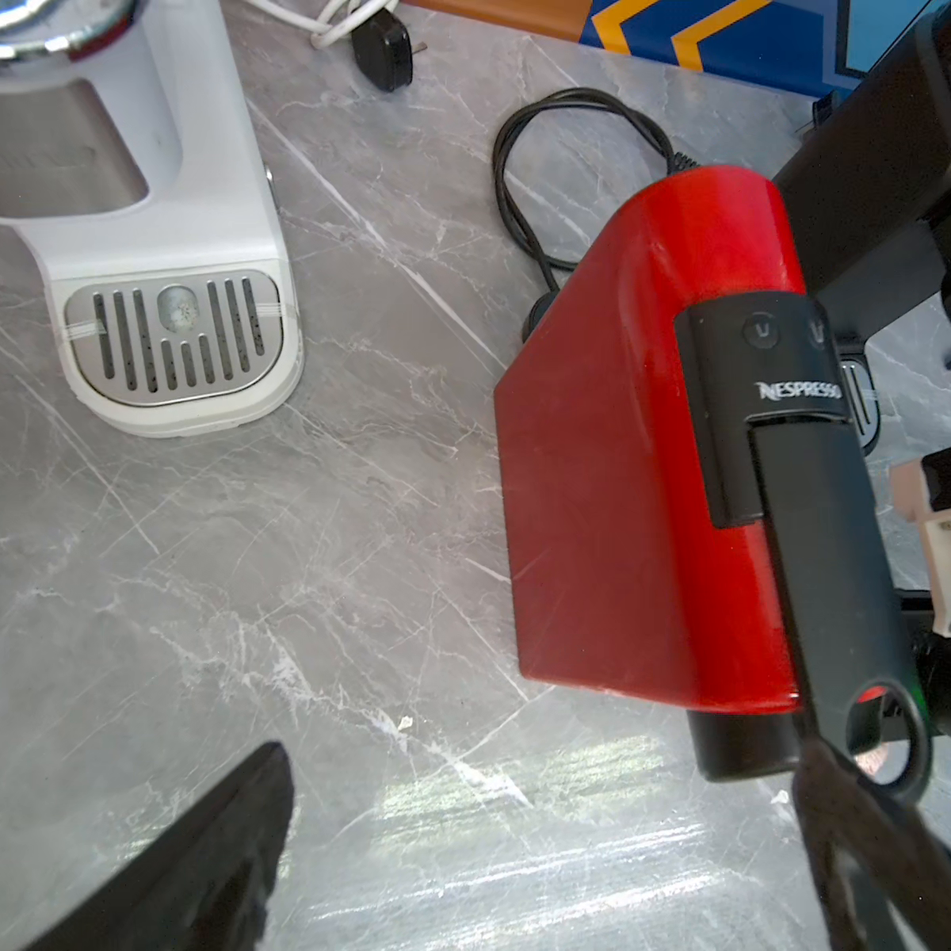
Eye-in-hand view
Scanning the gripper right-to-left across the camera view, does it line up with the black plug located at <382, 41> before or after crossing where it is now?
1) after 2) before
1
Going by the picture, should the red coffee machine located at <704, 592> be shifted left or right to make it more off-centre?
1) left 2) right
2
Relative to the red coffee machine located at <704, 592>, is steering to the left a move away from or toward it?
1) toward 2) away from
2
